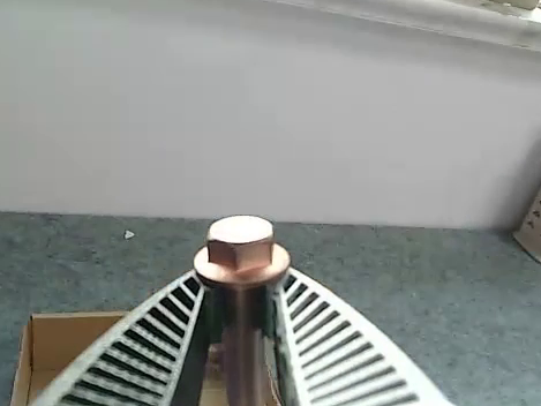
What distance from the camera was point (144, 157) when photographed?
501 millimetres

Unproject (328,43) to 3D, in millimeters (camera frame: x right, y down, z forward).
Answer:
(54, -150, 488)

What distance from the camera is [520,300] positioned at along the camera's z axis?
57.5 centimetres

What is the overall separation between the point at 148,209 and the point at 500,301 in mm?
384

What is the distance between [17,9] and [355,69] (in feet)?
0.990

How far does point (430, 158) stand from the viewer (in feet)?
1.968

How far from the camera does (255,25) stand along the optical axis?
0.459 m

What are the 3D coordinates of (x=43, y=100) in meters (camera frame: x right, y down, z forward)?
(-0.196, -0.088, 0.445)

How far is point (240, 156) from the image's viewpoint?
529mm

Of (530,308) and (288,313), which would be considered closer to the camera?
(288,313)

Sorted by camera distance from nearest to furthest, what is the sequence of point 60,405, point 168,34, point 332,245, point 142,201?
1. point 60,405
2. point 168,34
3. point 142,201
4. point 332,245

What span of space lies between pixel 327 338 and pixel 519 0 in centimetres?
56.4

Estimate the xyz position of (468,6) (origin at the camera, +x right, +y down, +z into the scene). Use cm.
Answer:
(18.2, -18.1, 48.3)

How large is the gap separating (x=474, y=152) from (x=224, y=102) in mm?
308

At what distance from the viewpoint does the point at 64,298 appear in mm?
419

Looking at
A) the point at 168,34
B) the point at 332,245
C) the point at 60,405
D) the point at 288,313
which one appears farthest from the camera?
the point at 332,245

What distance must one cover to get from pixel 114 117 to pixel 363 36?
0.802ft

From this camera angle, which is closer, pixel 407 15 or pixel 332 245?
pixel 407 15

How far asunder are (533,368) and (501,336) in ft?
0.131

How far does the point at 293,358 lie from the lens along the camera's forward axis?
0.096 meters

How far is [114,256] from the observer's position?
475mm

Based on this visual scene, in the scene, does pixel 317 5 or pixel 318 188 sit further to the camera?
pixel 318 188

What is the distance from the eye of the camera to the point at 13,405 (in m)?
0.281
